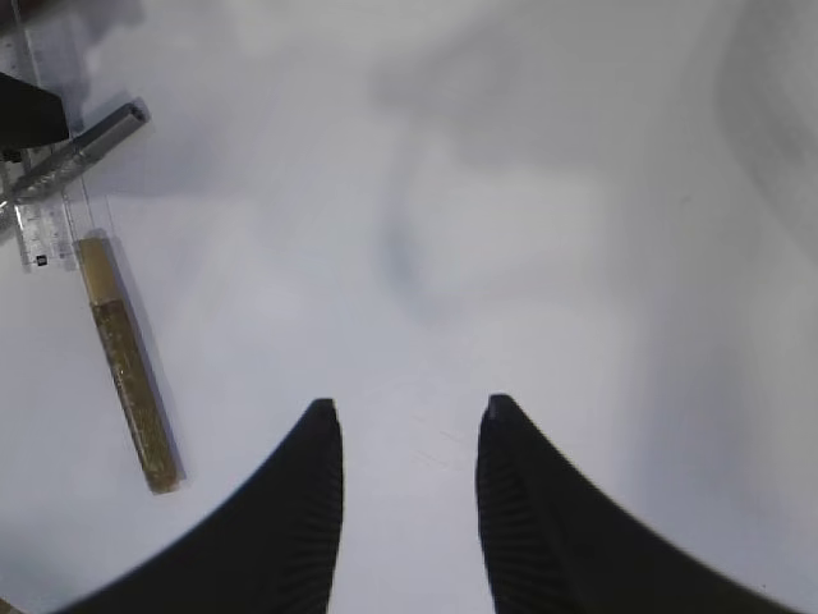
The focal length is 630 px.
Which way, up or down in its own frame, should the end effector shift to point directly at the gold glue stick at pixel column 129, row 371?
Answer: down
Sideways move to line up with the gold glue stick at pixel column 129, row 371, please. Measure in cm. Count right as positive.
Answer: -13.1
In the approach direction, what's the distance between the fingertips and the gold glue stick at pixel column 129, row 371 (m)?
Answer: 0.166
